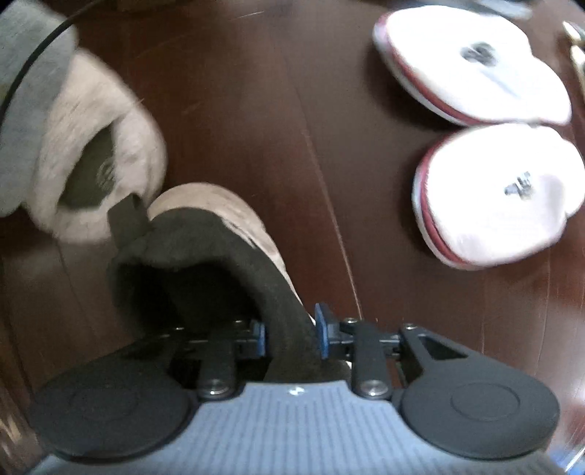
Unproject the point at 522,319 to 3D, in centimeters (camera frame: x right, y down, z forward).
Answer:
(24.9, 8.3, 21.0)

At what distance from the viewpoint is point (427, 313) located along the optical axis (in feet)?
0.655

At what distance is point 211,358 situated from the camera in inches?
2.68

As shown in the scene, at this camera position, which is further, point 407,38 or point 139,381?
point 407,38

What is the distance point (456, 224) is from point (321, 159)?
0.332ft

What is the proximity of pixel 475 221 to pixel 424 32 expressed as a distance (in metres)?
0.141

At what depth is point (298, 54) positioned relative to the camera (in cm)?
16.7

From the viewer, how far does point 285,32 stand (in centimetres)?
16.3

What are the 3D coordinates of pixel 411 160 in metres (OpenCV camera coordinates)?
(0.087, -0.063, 0.183)

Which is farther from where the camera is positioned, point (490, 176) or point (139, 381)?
point (490, 176)

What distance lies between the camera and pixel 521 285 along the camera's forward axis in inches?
7.96

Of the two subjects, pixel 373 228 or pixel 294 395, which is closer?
pixel 294 395

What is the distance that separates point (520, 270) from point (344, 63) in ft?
0.817

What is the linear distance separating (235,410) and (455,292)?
0.688 ft

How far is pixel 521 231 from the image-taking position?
0.148 metres

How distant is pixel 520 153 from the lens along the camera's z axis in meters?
0.137

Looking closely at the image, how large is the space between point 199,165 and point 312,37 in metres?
0.133

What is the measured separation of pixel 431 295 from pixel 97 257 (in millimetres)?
282

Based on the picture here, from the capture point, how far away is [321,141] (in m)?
0.179

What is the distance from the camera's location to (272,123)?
0.576ft

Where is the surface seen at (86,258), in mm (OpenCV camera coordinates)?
(-185, 13, 186)
